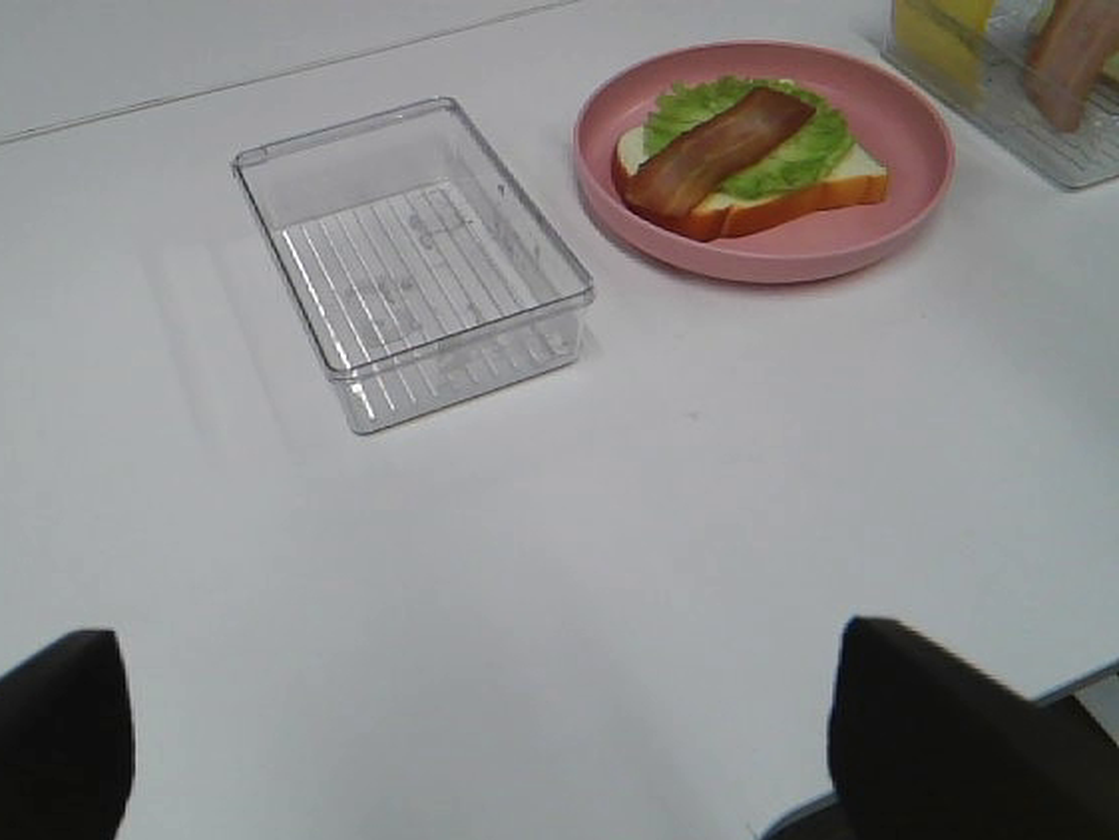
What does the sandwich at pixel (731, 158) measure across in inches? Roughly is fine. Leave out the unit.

5

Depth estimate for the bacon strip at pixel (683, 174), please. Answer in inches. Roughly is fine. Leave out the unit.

21

